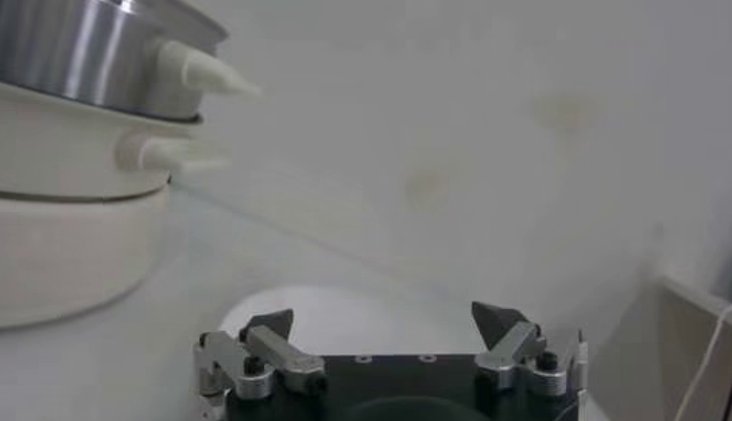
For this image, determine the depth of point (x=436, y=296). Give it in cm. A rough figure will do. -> 66 cm.
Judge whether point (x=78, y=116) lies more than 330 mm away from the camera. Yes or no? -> No.
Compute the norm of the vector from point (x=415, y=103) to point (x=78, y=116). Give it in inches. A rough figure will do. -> 19 in.
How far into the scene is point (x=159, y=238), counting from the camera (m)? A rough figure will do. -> 0.38 m.
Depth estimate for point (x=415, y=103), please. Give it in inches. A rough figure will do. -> 26 in.
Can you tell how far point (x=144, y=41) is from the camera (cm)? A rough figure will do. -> 26 cm.
